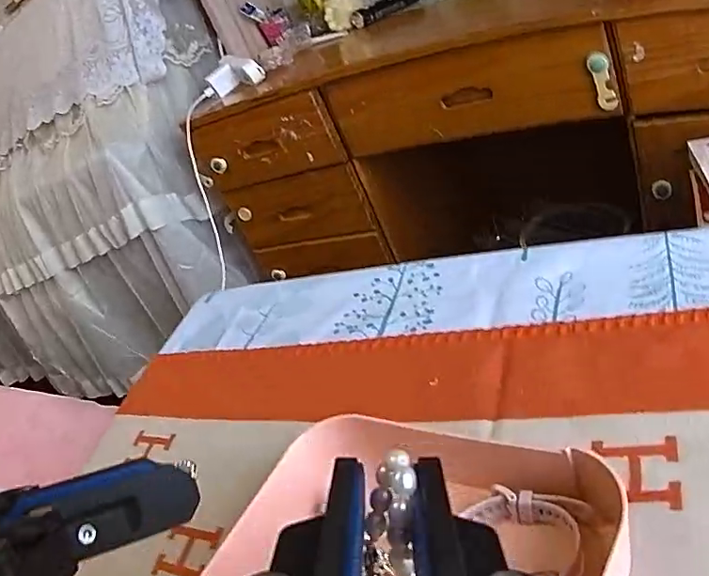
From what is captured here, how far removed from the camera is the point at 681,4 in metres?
0.642

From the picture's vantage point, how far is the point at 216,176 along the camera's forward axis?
1.179 meters

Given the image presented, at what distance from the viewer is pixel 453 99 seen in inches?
35.26

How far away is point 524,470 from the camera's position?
247 mm

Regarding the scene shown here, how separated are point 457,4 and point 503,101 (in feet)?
1.205

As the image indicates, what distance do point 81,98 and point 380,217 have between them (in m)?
0.769

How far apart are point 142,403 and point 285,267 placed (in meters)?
0.826

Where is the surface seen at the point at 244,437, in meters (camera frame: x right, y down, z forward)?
(-0.078, 0.104, 0.391)

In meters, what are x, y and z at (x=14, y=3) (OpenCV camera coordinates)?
(-1.011, -0.855, 1.335)

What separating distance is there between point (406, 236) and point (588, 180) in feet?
1.319

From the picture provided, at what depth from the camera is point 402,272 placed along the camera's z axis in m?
0.479

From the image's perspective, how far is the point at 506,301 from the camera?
39.5cm

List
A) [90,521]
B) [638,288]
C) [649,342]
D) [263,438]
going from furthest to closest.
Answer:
[263,438] > [638,288] > [649,342] > [90,521]

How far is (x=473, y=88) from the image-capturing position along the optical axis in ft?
2.848

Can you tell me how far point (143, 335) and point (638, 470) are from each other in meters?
1.465

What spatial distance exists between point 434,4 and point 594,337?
3.596ft

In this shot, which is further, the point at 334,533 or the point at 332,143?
the point at 332,143

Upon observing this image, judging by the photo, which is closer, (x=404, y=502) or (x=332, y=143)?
(x=404, y=502)

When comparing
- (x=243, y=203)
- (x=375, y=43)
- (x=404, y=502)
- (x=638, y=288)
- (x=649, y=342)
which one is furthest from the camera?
(x=243, y=203)

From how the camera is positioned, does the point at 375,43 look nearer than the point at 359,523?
No

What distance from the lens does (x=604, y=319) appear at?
33.6 cm

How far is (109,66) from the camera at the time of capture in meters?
1.168

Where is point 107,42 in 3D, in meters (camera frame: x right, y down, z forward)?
(-0.570, -0.568, 1.152)
